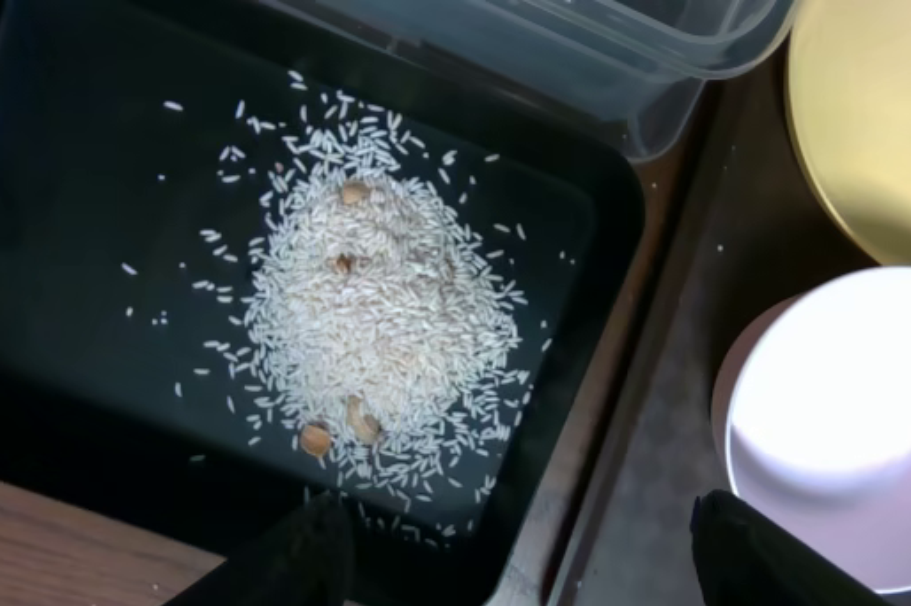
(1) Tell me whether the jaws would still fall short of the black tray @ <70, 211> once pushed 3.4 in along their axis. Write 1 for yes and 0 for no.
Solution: 1
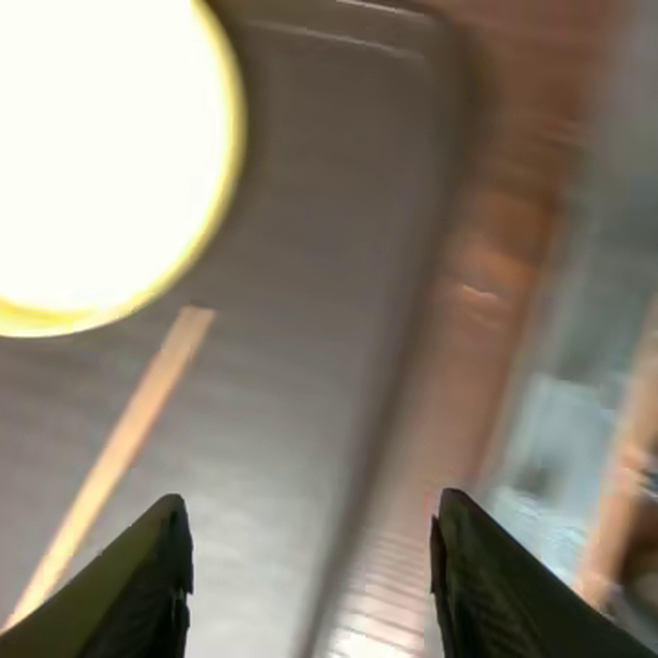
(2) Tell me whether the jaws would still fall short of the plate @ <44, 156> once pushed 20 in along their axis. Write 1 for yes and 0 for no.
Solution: 0
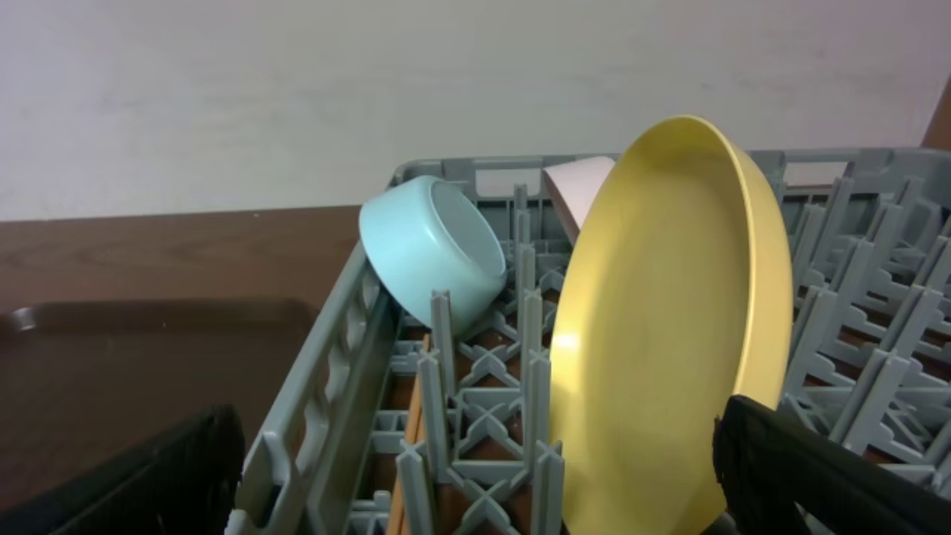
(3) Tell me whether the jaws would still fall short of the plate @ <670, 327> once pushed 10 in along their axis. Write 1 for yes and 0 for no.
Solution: 0
